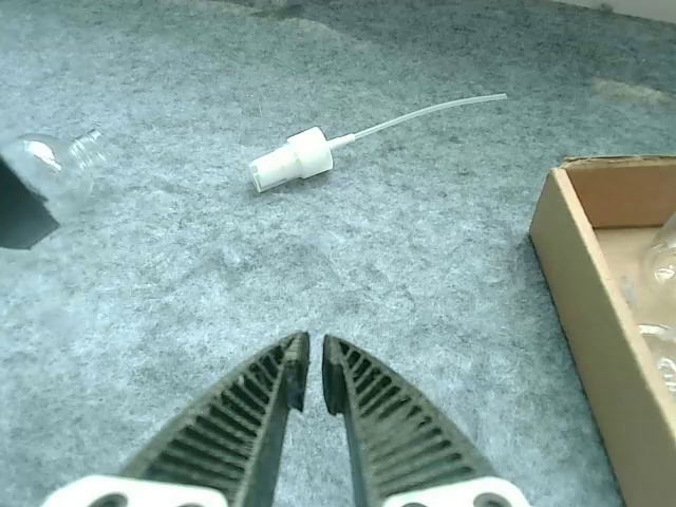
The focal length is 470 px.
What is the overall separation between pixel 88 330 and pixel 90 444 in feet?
0.162

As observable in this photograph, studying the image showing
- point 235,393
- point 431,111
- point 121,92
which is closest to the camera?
point 235,393

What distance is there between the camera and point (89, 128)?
0.283m

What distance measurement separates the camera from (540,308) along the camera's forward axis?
0.206 metres

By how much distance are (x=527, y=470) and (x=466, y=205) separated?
0.126m

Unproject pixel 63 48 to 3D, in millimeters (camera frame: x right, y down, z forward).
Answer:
(-204, -147, 339)

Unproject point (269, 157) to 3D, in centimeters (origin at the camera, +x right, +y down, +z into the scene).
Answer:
(-4.1, -4.9, 24.2)

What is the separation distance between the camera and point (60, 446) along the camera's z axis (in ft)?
0.570

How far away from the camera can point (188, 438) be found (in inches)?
3.36

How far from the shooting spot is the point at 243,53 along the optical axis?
332mm

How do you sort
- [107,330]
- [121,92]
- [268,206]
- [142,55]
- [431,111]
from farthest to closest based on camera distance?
[142,55]
[121,92]
[431,111]
[268,206]
[107,330]

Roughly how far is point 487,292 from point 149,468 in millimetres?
165

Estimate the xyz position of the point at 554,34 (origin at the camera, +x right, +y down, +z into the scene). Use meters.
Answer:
(0.144, -0.156, 0.340)

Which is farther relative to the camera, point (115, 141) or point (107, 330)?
point (115, 141)

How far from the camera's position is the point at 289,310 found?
207 millimetres

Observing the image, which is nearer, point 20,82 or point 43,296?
point 43,296

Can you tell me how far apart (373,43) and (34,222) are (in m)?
0.275

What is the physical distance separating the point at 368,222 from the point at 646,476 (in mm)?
149

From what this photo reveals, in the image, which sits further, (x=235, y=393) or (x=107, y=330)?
(x=107, y=330)

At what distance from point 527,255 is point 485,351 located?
0.056 meters

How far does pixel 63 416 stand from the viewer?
0.180 meters

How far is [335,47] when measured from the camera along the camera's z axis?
335 millimetres

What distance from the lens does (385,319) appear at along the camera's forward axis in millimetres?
204
